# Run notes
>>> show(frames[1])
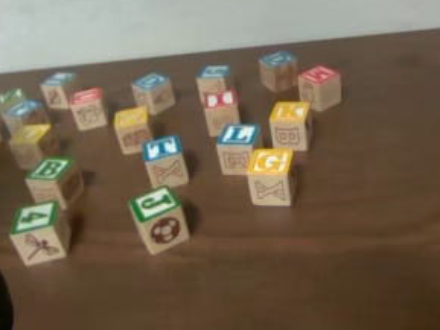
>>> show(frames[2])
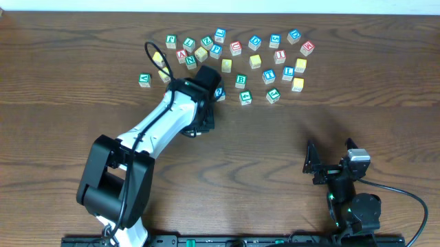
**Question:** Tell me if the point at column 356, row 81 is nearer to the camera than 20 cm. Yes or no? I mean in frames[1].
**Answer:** No

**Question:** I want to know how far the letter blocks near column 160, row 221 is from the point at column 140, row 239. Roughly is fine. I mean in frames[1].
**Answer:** About 3 cm

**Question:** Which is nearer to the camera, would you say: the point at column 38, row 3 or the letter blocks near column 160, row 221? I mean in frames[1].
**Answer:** The letter blocks near column 160, row 221

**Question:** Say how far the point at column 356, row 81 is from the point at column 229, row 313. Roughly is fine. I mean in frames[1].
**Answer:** About 29 cm

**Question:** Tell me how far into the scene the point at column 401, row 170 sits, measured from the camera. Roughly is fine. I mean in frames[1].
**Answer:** About 37 cm

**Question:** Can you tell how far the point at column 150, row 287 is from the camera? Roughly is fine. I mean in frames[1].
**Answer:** About 32 cm

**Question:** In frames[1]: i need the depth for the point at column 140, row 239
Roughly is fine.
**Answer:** About 36 cm

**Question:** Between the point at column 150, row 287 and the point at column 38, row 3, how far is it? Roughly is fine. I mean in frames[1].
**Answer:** About 44 cm

